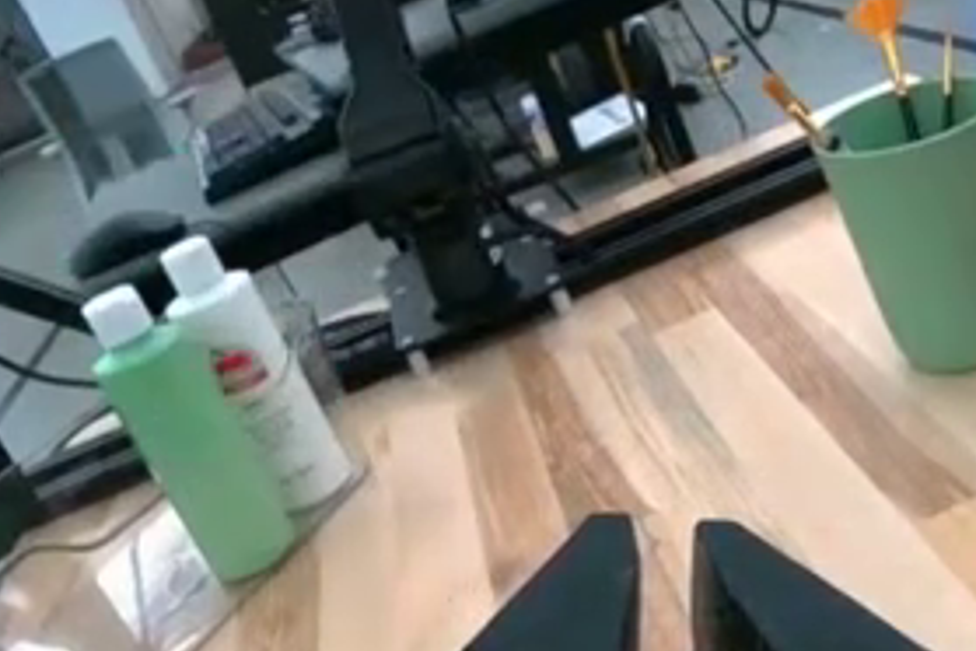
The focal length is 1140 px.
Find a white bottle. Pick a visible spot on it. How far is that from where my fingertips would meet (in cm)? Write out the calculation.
Where the fingertips would meet: at (676, 566), depth ≈ 10.9 cm
White bottle: at (222, 313), depth ≈ 59.9 cm
Forward = object depth - fingertip depth = 59.9 - 10.9 = 49.0 cm
Right of the fingertips ≈ -19.2 cm
Down from the fingertips ≈ -5.0 cm
Straight-line distance = √(forward² + right² + down²) = √(49.0² + (-19.2)² + (-5.0)²) = 52.9 cm
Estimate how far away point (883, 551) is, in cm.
45.5
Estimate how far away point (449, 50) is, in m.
1.166
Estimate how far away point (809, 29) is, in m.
4.227
